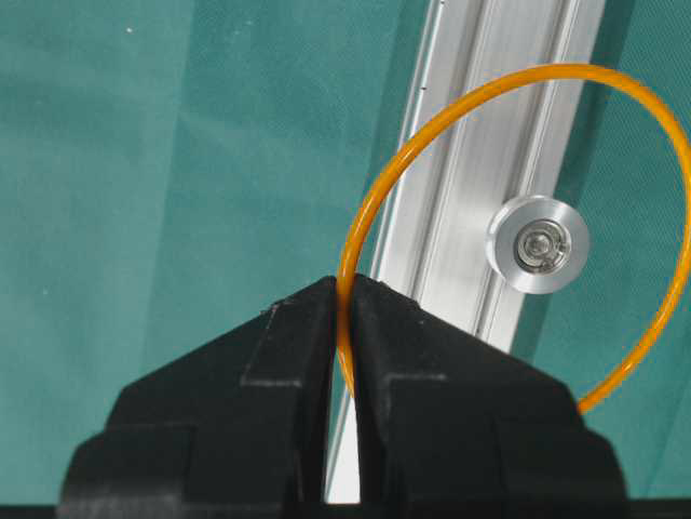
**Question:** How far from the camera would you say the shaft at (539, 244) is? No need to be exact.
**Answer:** 24 centimeters.

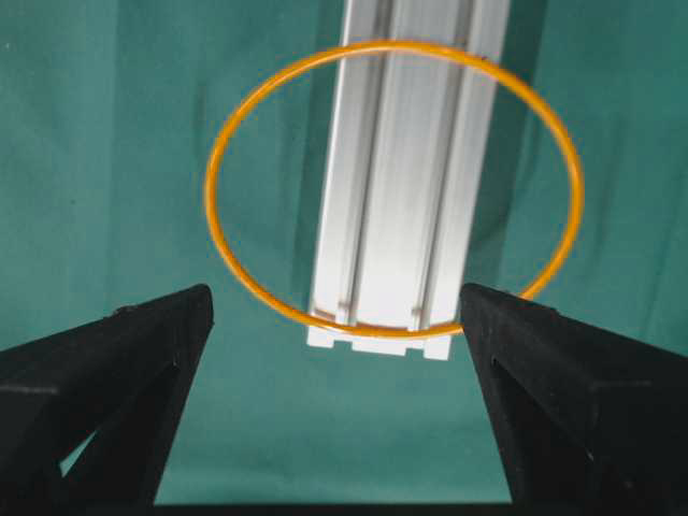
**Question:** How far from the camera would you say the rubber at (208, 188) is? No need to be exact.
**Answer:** 27 centimeters.

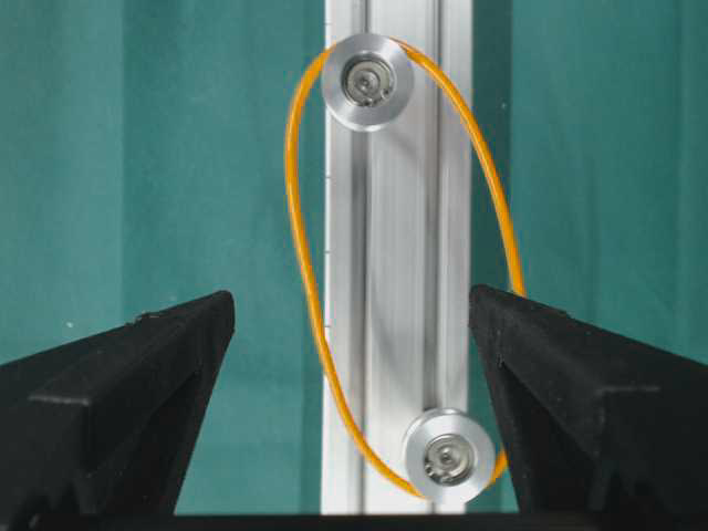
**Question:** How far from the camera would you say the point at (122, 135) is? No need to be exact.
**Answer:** 32 centimeters.

